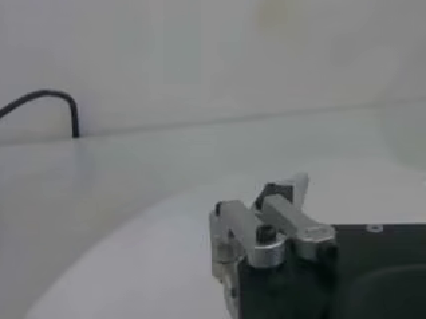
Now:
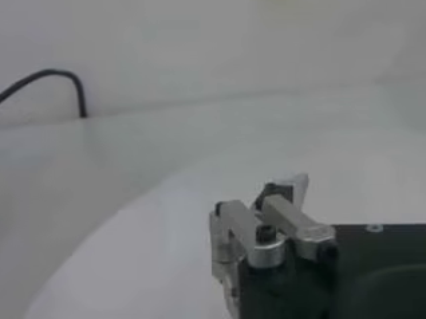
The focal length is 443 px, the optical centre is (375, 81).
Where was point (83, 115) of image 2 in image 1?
[76, 136]
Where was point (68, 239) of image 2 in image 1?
[53, 265]
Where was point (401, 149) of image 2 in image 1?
[390, 179]
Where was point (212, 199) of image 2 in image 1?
[199, 226]
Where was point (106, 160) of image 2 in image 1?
[96, 182]
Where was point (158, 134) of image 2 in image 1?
[150, 157]
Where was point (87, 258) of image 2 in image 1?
[70, 286]
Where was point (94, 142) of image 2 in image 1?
[85, 164]
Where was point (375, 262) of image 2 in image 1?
on the gripper
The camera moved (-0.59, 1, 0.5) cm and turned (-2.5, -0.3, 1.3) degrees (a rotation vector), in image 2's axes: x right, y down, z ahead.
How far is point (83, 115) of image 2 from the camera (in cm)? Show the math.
Match in image 1: (76, 136)
Lens distortion: too large to triangulate
Estimated depth: about 53.1 cm
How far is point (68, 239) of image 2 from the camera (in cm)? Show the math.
Match in image 1: (53, 265)
Lens distortion: too large to triangulate
Estimated depth: about 32.8 cm
